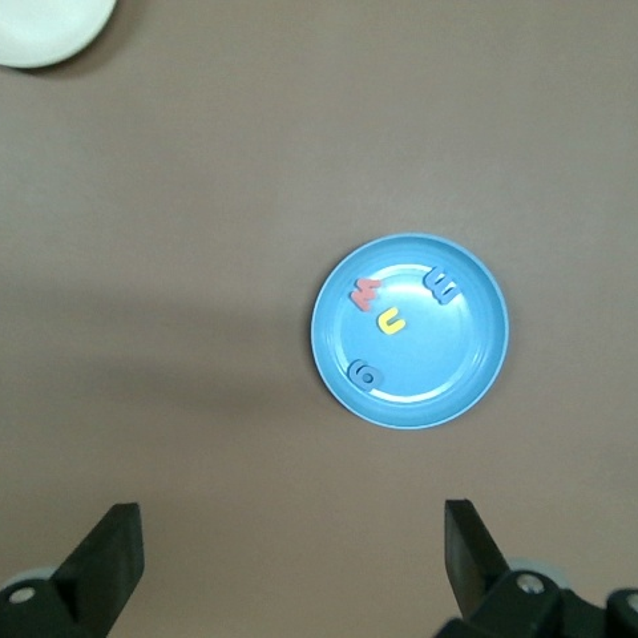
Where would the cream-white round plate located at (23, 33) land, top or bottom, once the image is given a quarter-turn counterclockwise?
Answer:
bottom
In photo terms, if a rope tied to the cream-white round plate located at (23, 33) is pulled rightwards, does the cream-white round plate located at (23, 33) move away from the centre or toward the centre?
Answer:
toward the centre
